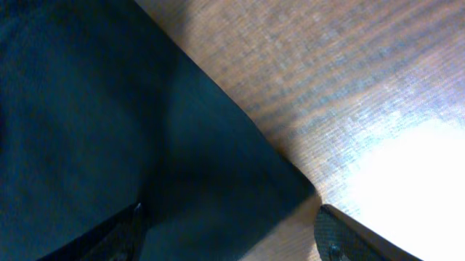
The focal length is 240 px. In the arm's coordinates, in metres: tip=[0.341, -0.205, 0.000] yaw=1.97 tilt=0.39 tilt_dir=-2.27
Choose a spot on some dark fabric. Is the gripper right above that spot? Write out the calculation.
Dark fabric: pixel (120, 119)
Spot straight below the gripper: (233, 207)
Error right in the picture ≈ -0.051 m
Error up in the picture ≈ 0.038 m
Picture right, in the arm's axes = (cos(yaw), sin(yaw)) = (cos(1.97), sin(1.97)) = (-0.389, 0.921)
Picture up, in the arm's axes = (-sin(yaw), cos(yaw)) = (-0.921, -0.389)
Move = error right × picture right + error up × picture up = -0.051 × (-0.389, 0.921) + 0.038 × (-0.921, -0.389) = (-0.015, -0.062) m
Target = tip + move = (0.341, -0.205) + (-0.015, -0.062) = (0.326, -0.267) m
Length of the move = √((-0.015)² + (-0.062)²) = 0.064 m
Lined up (within 0.02 m)? 0.064 ≥ 0.02, so no
